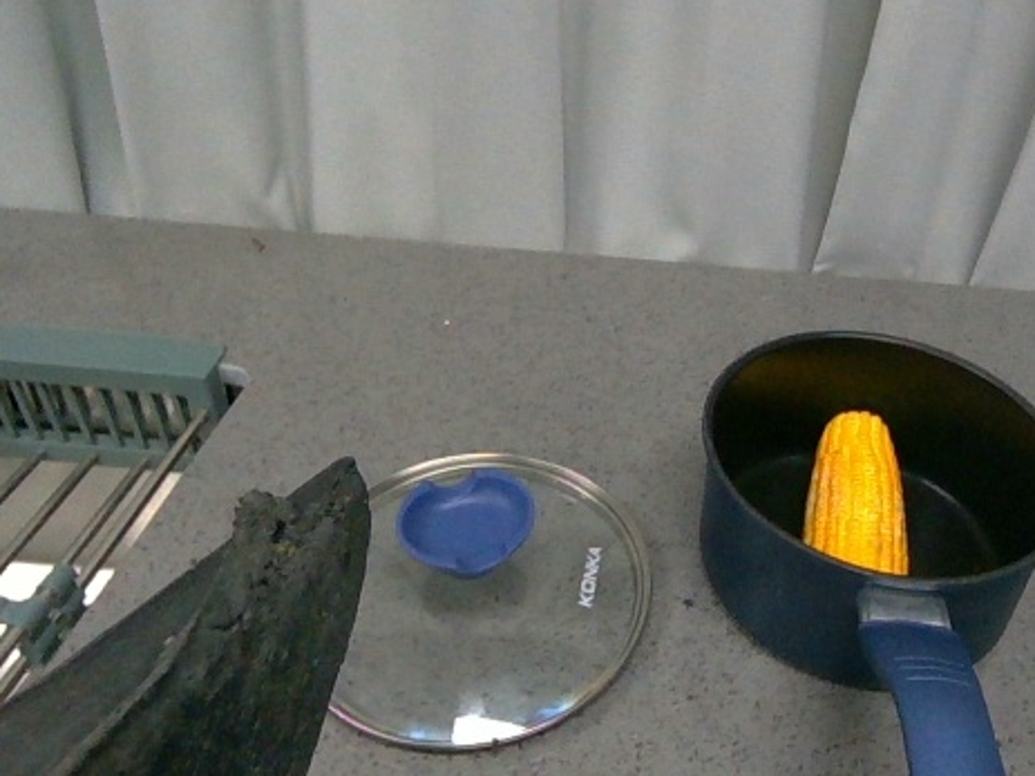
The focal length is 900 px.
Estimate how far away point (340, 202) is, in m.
0.700
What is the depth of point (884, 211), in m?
0.670
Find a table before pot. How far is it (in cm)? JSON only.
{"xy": [392, 354], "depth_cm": 58.8}
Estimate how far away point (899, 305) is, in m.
0.680
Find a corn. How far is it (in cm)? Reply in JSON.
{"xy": [855, 526], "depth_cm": 39.7}
